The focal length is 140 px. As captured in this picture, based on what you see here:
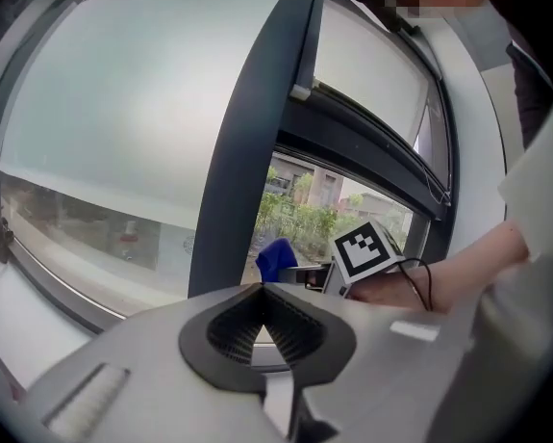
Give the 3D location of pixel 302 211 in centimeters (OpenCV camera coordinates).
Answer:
(7.4, -2.8, 40.9)

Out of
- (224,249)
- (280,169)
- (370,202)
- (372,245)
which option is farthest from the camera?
(370,202)

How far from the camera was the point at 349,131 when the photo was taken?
259 mm

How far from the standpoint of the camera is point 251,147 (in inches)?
6.88

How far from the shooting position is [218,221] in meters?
0.182

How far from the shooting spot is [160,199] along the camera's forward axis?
249mm

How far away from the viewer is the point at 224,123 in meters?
0.158

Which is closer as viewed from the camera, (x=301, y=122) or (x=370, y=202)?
(x=301, y=122)

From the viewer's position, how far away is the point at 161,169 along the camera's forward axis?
23.6 centimetres

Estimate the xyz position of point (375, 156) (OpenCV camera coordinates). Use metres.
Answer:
(0.234, -0.148, 0.289)

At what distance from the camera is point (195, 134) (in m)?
0.237

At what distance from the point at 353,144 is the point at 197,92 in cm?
35.0

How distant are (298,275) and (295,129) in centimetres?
25.0

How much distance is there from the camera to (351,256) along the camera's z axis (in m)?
0.170

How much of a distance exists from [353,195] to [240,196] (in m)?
0.400

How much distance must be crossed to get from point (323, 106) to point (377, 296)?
0.322m

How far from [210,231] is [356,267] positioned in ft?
0.623

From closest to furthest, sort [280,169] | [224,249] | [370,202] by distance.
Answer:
1. [224,249]
2. [280,169]
3. [370,202]

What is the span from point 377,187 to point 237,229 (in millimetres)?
416

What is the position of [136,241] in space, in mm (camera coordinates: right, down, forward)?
(-356, 55, 276)

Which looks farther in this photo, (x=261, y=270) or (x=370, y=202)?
(x=370, y=202)

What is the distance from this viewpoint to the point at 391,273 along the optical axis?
165mm
